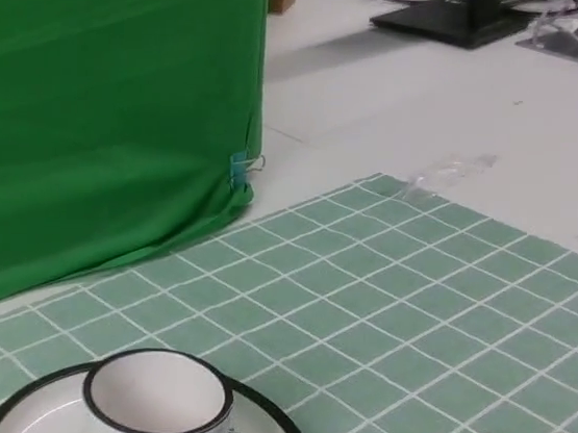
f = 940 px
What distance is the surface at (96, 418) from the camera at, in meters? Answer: That's 0.451 m.
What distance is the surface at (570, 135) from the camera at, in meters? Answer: That's 1.137 m.
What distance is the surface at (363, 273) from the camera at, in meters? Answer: That's 0.789 m.
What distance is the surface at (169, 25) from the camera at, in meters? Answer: That's 0.714 m.
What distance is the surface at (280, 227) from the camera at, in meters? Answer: That's 0.846 m.
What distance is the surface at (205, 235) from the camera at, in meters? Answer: That's 0.812 m.
